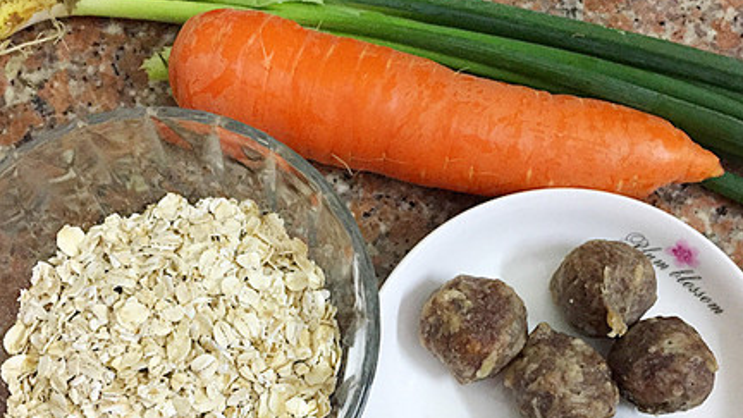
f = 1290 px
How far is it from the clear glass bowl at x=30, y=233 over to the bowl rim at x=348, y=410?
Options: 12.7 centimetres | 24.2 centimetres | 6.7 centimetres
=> 12.7 centimetres
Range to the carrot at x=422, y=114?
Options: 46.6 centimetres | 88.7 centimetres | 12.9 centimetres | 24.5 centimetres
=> 46.6 centimetres
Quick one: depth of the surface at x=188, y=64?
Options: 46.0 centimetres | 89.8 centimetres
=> 46.0 centimetres
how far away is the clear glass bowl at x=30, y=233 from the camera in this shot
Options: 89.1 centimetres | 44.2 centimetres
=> 44.2 centimetres
